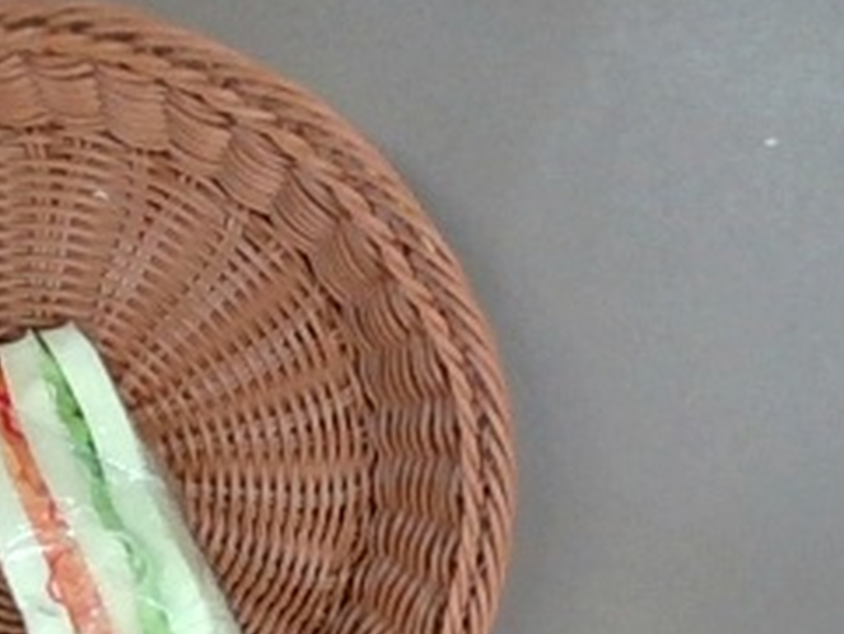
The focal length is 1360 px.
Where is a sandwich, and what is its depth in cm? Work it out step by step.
Location: (124, 614)
Opposite edges: (19, 612), (193, 546)
Size in the image = sqrt((193 - 19)^2 + (612 - 546)^2) = 186 px
Physical size ≈ 5.1 cm
Depth = focal length * physical size / size in the image = 1360 * 5.1 / 186 = 37.3 cm
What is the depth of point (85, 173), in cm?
41.7
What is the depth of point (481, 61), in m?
0.421
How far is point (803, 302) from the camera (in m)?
0.443
